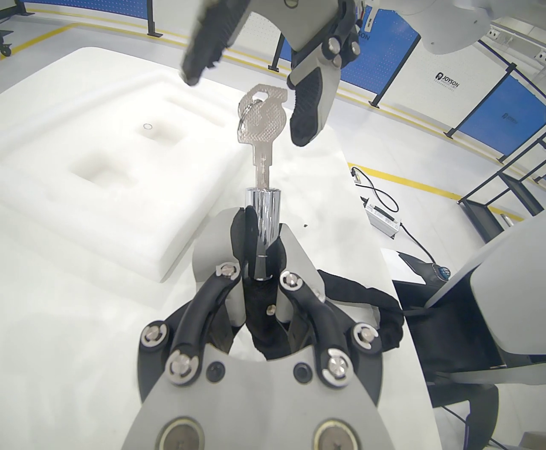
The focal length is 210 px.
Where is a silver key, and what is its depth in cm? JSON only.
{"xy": [262, 122], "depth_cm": 9.7}
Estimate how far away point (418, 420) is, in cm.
17.7
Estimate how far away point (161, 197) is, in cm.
19.5
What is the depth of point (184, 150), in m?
0.248
